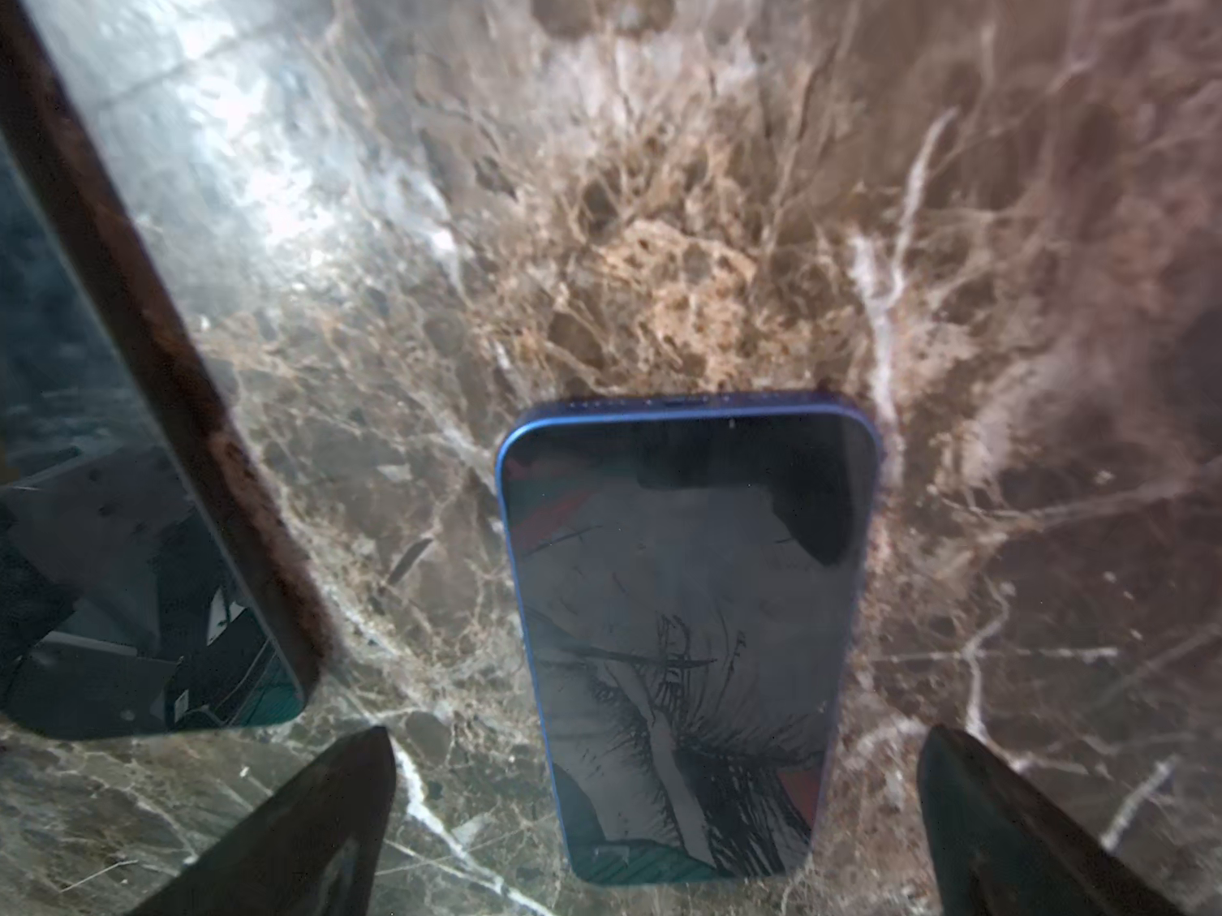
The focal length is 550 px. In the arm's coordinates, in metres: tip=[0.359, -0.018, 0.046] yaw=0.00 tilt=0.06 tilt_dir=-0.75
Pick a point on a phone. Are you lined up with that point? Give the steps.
Phone: pixel (685, 510)
Spot straight below the gripper: (646, 619)
Error right in the picture ~ 0.007 m
Error up in the picture ~ 0.028 m
Picture right, in the arm's axes = (cos(yaw), sin(yaw)) = (cos(0.00), sin(0.00)) = (1.000, 0.000)
Picture up, in the arm's axes = (-sin(yaw), cos(yaw)) = (0.000, 1.000)
Move = error right * picture right + error up * picture up = 0.007 * (1.000, 0.000) + 0.028 * (0.000, 1.000) = (0.007, 0.028) m
Target = tip + move = (0.359, -0.018) + (0.007, 0.028) = (0.366, 0.010) m
Length of the move = sqrt(0.007**2 + 0.028**2) = 0.029 m
Lined up (within 0.02 m)? 0.029 >= 0.02, so no
